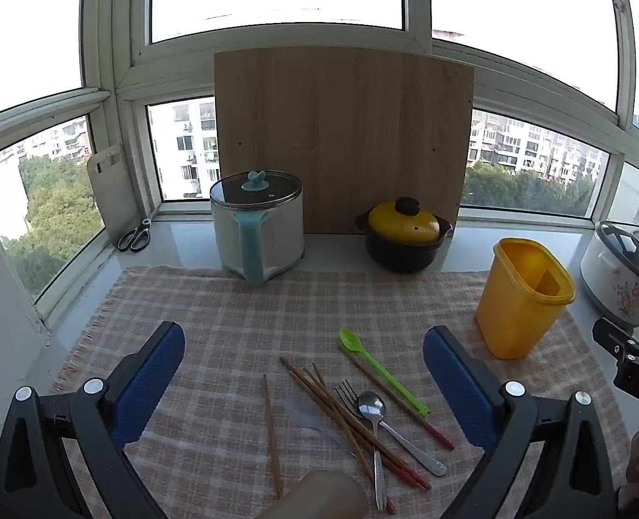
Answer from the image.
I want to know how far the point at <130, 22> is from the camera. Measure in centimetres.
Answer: 38.9 cm
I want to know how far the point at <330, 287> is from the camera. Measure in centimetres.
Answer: 50.9 cm
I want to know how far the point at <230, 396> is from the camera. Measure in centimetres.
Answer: 32.8 cm
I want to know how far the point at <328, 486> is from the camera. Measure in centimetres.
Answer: 23.1 cm
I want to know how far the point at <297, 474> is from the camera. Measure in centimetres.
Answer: 25.3 cm
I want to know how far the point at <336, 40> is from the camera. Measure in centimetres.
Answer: 45.9 cm
